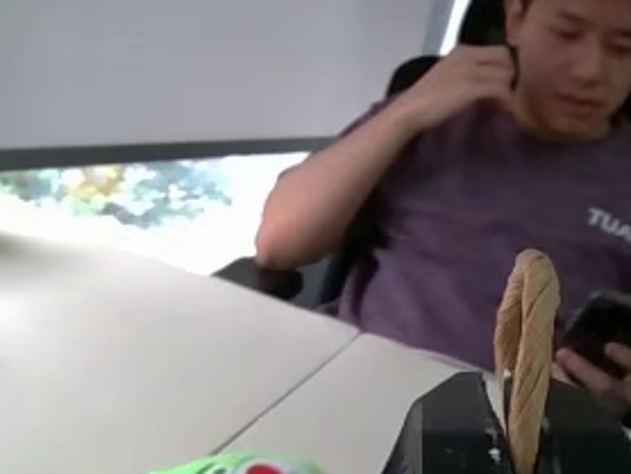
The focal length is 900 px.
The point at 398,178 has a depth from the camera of 1043 mm.
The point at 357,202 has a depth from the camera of 1055 mm.
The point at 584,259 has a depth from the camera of 939 mm.
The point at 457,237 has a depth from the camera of 986 mm.
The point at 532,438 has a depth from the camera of 73 mm.
